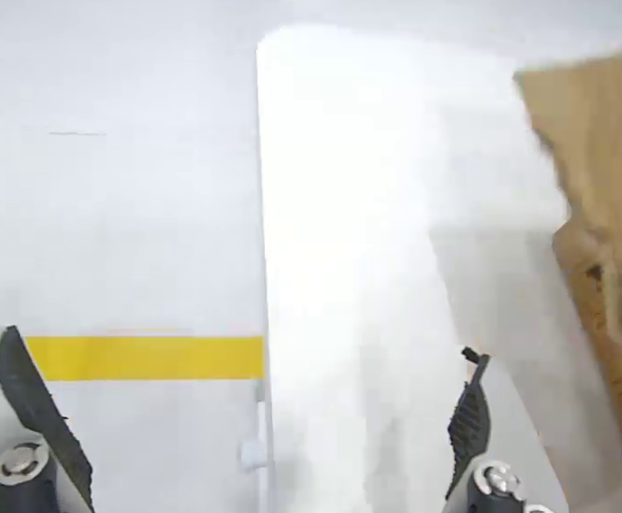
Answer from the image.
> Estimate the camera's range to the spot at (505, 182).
The distance from the camera to the spot at (505, 182) is 31.0 cm.
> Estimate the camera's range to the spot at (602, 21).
The distance from the camera to the spot at (602, 21) is 230.4 cm.
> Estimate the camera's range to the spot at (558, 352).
The distance from the camera to the spot at (558, 352) is 24.0 cm.
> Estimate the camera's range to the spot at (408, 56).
The distance from the camera to the spot at (408, 56) is 36.9 cm.
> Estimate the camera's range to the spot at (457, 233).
The distance from the camera to the spot at (457, 233) is 27.1 cm.
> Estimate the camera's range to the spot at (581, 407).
The distance from the camera to the spot at (581, 407) is 22.3 cm.
